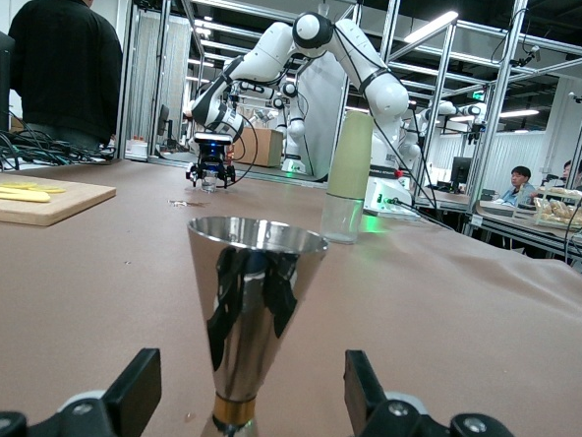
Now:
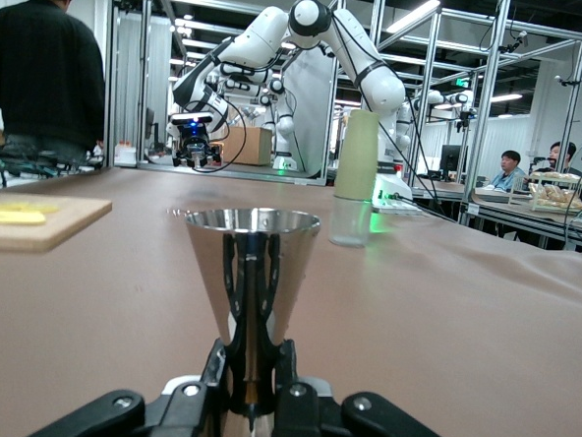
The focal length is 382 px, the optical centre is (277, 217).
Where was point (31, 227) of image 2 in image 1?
[36, 204]
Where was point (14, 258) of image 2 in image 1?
[17, 229]
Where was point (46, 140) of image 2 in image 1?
[63, 131]
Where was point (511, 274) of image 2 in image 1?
[492, 277]
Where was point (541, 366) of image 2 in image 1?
[493, 352]
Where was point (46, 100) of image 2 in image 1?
[64, 92]
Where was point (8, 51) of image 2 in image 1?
[30, 43]
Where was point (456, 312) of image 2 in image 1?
[426, 304]
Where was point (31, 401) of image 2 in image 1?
[16, 339]
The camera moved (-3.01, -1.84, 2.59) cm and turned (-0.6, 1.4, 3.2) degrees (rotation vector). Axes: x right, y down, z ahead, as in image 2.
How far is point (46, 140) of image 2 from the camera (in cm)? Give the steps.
Same point in image 1: (63, 131)
Lens distortion: small
Without the rotation = (63, 131) rotated by (0.6, -1.4, -3.2) degrees = (45, 138)
Parallax in y = 138 - 140 = -2 px, too small to triangulate
Depth ~ 180.6 cm
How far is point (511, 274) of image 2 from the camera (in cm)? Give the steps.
Same point in image 1: (492, 277)
Lens distortion: small
Without the rotation = (492, 277) rotated by (0.6, -1.4, -3.2) degrees = (482, 260)
Parallax in x = 482 - 511 = -29 px
Pixels from centre = 482 - 277 = 205 px
Depth = (focal length * move right - pixels from centre * move ahead) / parallax = (382 * (-3.01) - 205 * 2.59) / (-29) = (-1149.82 - 530.95) / (-29) = -1680.77 / (-29) = 58.0 cm
